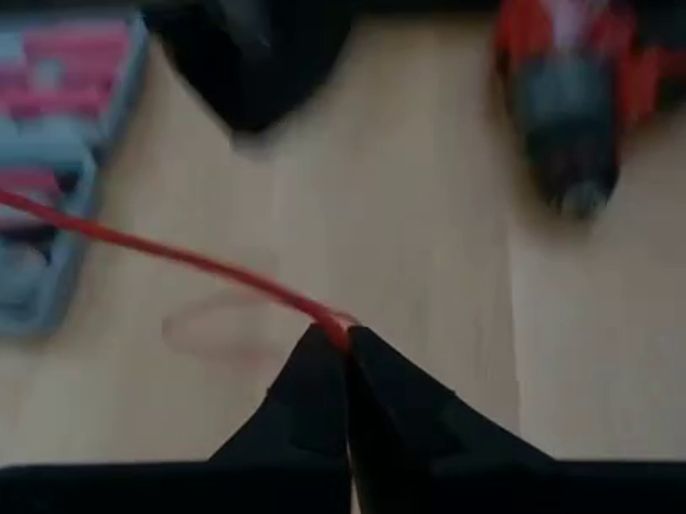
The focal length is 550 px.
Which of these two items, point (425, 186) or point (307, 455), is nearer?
point (307, 455)

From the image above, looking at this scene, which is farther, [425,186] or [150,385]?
[425,186]

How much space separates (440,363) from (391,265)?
0.06 m

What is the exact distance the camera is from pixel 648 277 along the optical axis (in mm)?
295

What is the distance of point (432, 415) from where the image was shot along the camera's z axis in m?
0.07

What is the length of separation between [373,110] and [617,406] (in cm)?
22.5

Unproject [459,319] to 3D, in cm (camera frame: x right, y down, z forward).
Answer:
(6.0, 3.3, 29.2)

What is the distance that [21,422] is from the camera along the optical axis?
282 millimetres

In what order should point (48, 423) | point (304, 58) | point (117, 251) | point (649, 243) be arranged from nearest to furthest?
point (304, 58)
point (48, 423)
point (649, 243)
point (117, 251)

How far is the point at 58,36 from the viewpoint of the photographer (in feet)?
1.33

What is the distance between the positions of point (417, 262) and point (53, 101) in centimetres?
27.6

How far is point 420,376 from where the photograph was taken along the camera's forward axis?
8.3cm

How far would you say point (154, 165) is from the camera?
1.182 feet

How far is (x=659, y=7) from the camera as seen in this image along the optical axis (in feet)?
1.10

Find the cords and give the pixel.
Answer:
[117, 240]

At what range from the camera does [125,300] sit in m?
0.31

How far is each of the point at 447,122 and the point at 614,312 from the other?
0.497ft

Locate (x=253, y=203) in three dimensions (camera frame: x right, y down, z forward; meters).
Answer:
(-0.056, -0.034, 0.339)
